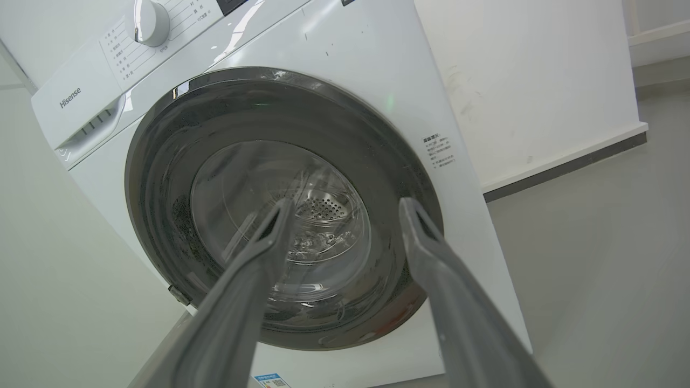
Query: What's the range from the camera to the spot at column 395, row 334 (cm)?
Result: Looks like 51.1cm.
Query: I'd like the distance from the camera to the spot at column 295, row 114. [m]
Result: Close to 0.322m.
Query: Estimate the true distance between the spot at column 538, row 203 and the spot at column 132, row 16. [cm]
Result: Looks like 110.9cm.
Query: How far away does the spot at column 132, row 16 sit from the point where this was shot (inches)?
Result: 14.4in from the camera.
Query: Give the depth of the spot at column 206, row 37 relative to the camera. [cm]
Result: 35.5cm.
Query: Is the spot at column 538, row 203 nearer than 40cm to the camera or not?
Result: no
